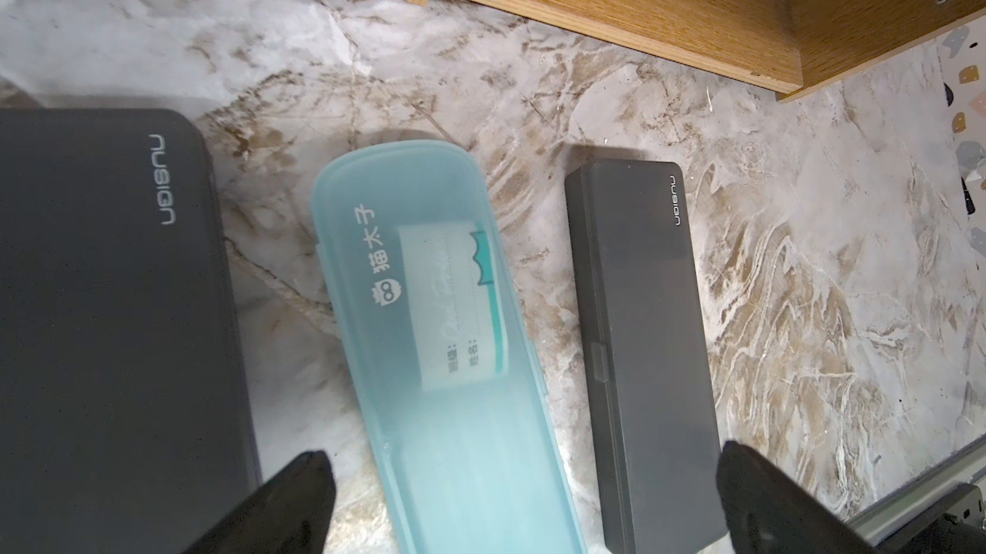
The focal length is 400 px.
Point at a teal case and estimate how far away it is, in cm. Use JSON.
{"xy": [419, 282], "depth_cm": 16.3}
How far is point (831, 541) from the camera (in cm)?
6.3
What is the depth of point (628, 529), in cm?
19.4
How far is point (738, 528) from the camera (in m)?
0.087
